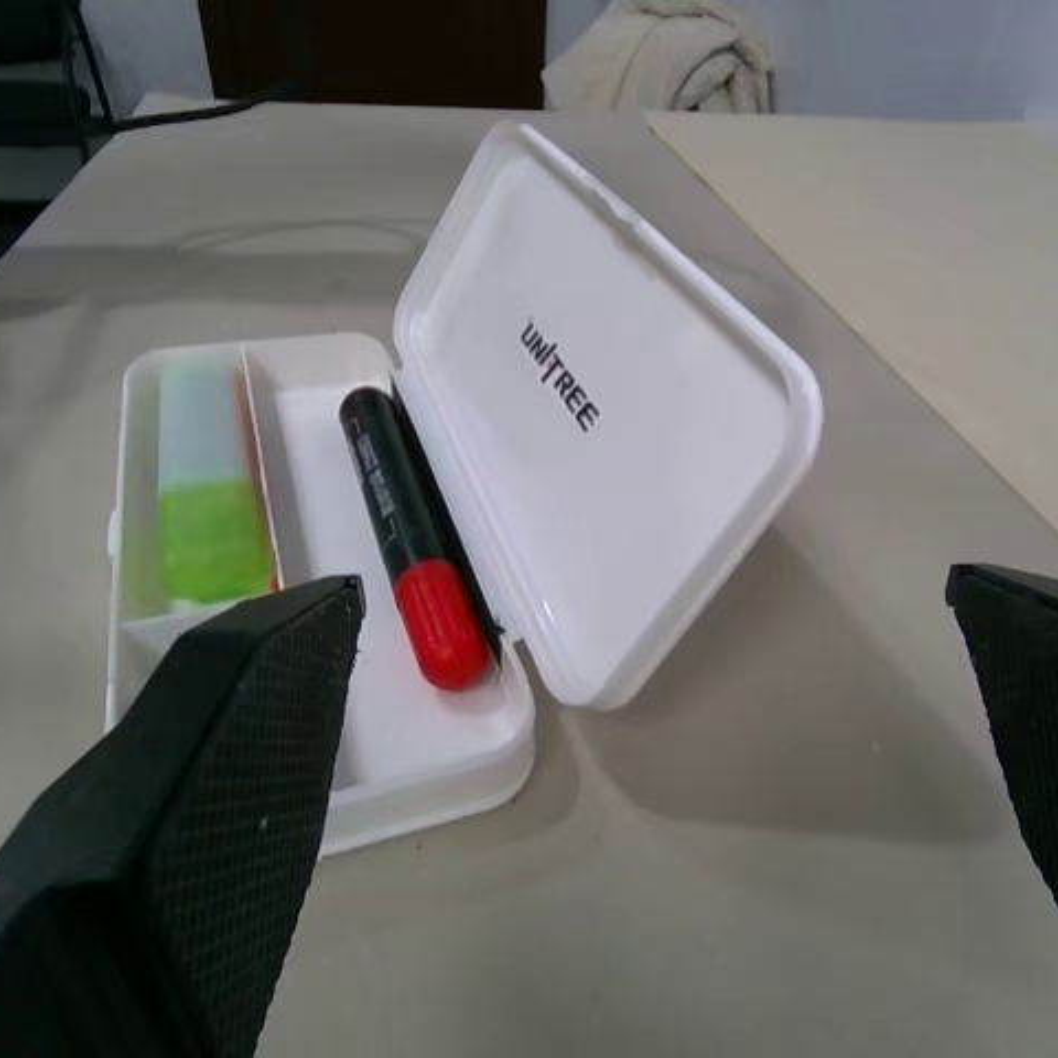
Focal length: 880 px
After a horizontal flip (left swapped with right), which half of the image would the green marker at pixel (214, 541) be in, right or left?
Right
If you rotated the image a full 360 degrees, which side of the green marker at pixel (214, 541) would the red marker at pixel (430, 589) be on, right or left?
Right
